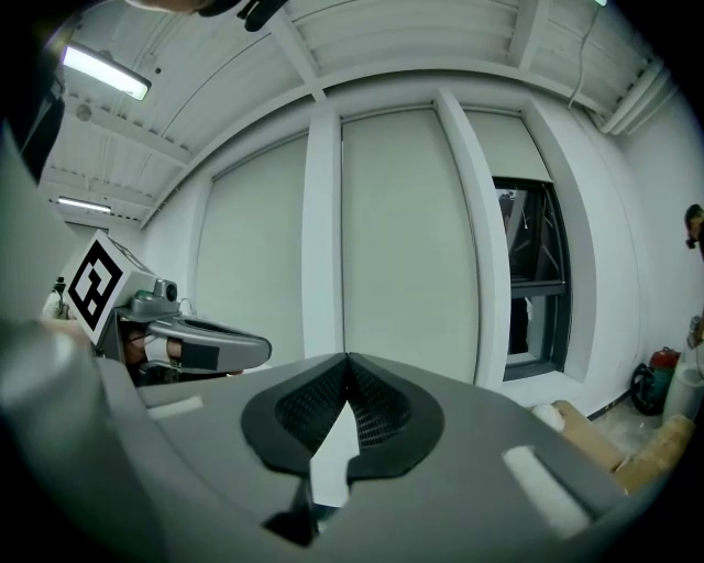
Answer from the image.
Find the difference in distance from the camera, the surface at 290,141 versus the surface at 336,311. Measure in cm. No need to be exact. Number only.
33
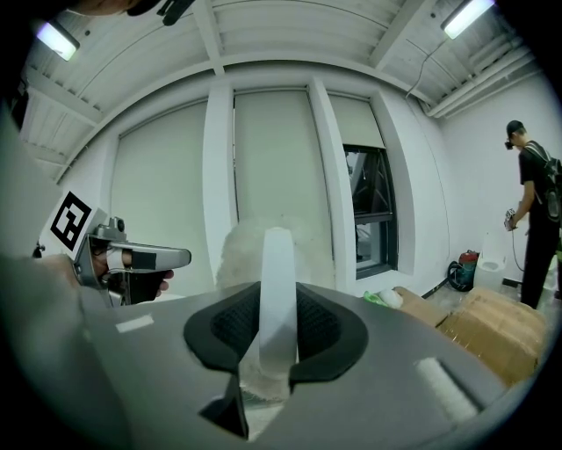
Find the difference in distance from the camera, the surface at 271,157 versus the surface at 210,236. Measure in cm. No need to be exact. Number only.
18
